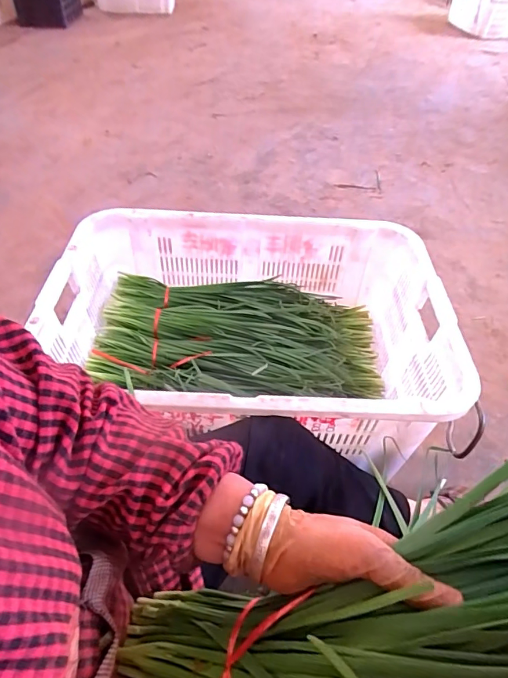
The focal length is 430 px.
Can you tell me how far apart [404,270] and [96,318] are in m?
0.65

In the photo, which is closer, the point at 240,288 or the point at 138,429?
the point at 138,429

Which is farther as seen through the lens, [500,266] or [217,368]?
[500,266]

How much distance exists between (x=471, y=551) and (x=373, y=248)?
0.73 m

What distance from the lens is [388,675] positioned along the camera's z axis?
0.791ft

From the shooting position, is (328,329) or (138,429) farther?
(328,329)

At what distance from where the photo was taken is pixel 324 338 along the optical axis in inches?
35.02

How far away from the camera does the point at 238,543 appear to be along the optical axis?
0.997 feet

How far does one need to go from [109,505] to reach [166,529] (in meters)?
0.06

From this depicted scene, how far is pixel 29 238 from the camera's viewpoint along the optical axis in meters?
1.48

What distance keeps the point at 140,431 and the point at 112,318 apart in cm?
59.9

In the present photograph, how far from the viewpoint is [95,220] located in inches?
34.88

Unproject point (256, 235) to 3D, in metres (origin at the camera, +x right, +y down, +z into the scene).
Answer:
(0.004, -0.221, 0.922)

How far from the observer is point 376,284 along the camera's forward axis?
3.208 ft

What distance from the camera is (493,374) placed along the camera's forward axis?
1.13 metres

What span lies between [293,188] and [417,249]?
39.01 inches

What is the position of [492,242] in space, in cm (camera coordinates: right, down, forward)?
(82.4, -33.2, 149.3)

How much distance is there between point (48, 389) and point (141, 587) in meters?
0.22

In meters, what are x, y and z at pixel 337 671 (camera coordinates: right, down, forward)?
(0.050, 0.198, 0.257)

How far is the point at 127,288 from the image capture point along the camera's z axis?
3.158 feet

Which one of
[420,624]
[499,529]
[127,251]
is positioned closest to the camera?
[420,624]

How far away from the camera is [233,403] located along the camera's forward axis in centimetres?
58.8

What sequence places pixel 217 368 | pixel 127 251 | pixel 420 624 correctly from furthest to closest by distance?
pixel 127 251 → pixel 217 368 → pixel 420 624
